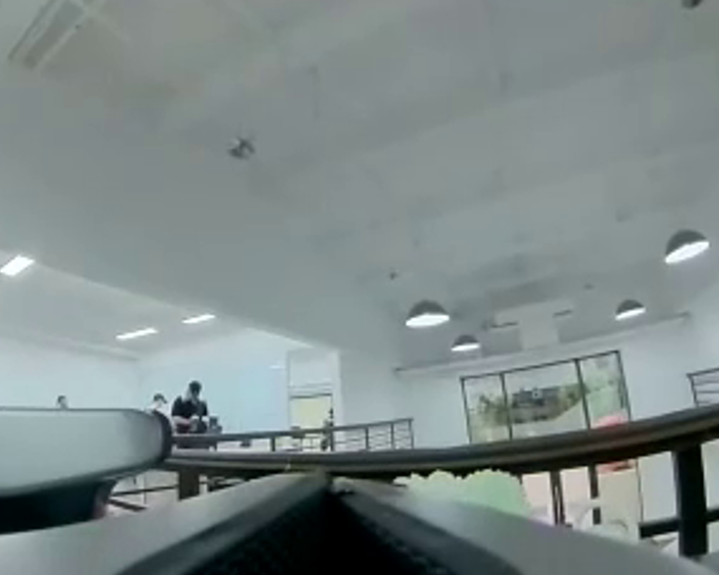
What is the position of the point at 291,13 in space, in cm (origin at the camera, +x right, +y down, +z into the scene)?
(-45.2, -194.6, 233.3)

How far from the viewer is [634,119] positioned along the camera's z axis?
11.353 ft

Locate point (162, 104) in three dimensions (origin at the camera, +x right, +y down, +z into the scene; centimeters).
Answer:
(-167.5, -159.3, 285.0)

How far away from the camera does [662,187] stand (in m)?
4.51

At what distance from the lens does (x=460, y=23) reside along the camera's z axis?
2541 millimetres

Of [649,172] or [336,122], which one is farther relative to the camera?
[649,172]

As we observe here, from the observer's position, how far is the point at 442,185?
445.2cm

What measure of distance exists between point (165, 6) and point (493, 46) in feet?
8.20

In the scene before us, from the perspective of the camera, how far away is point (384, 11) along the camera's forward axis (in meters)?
2.39

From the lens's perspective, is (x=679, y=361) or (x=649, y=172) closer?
(x=649, y=172)

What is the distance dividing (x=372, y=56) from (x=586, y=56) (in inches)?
74.57

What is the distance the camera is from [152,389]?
6.05 m

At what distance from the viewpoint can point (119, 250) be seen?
2805 mm

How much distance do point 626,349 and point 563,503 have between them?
343.9cm

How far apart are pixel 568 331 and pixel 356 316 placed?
388.4 centimetres

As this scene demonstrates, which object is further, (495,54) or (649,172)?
(649,172)

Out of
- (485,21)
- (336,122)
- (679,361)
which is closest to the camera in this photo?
(485,21)

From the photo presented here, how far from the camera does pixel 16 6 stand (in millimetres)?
1525

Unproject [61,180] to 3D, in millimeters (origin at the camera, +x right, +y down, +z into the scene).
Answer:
(-2221, -817, 2324)

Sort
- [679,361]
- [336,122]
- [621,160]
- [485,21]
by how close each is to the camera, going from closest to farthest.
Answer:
1. [485,21]
2. [336,122]
3. [621,160]
4. [679,361]

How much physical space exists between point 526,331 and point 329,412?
12.258 ft

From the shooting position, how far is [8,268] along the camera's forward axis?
3.64m

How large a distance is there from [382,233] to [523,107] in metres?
2.52
